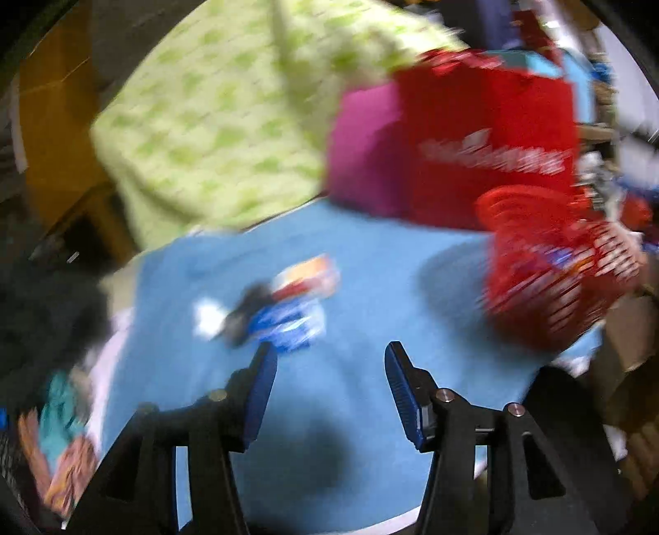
[INFO] lens-to-magenta panel at (367,152) distance (cm): 51.0
[INFO] depth reading for the blue cloth at (354,395) (cm): 26.4
[INFO] the green patterned cloth at (223,124) vs pixel (415,158) farther: green patterned cloth at (223,124)
